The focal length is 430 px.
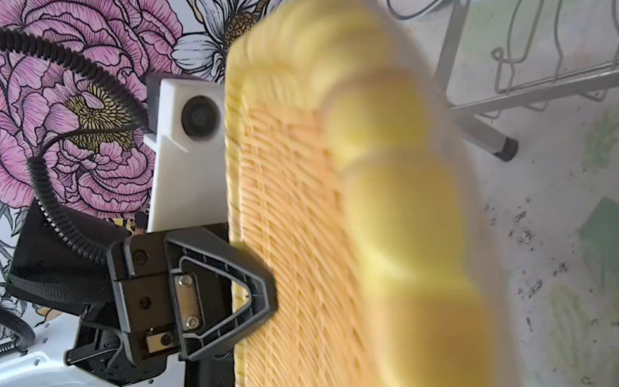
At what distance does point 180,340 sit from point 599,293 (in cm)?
23.9

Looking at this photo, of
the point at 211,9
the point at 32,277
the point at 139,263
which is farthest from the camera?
the point at 211,9

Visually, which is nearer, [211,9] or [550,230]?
[550,230]

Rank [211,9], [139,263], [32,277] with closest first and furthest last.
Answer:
[139,263], [32,277], [211,9]

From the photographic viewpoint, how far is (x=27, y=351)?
0.375 metres

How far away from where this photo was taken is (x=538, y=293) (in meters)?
0.269

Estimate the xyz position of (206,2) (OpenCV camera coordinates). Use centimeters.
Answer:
(-14.0, -23.7, 65.6)

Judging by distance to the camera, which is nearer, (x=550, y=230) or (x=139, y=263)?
(x=139, y=263)

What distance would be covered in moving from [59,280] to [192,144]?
0.415ft

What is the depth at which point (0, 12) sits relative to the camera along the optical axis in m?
0.594

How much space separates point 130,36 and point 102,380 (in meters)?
0.444

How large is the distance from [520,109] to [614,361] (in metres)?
0.187

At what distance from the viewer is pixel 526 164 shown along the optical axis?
31.2 centimetres

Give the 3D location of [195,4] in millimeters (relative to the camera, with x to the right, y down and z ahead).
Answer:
(-155, -232, 652)

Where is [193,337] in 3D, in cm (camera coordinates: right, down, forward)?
(-6.0, 7.0, 21.1)

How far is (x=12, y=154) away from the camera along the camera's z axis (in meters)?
0.634

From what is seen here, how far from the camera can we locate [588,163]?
27.0 centimetres

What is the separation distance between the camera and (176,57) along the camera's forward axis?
66.3 centimetres

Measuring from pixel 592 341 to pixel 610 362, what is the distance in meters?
0.014

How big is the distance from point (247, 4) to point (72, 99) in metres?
0.274

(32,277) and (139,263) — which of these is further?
(32,277)

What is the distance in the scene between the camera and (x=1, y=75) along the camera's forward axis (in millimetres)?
608

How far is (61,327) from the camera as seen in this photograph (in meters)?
0.368
